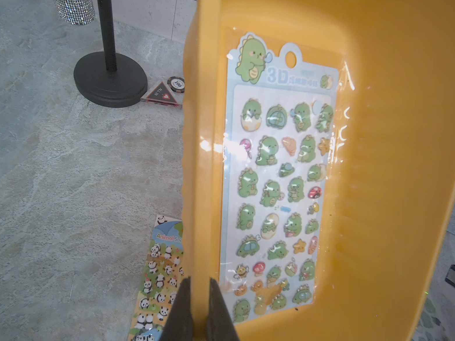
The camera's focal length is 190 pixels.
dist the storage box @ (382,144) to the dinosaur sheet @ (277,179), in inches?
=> Roughly 3.3in.
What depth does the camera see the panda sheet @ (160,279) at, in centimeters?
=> Roughly 20.9cm.
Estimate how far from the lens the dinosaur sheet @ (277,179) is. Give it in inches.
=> Roughly 6.0in.
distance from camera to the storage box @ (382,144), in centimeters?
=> Roughly 15.1cm.
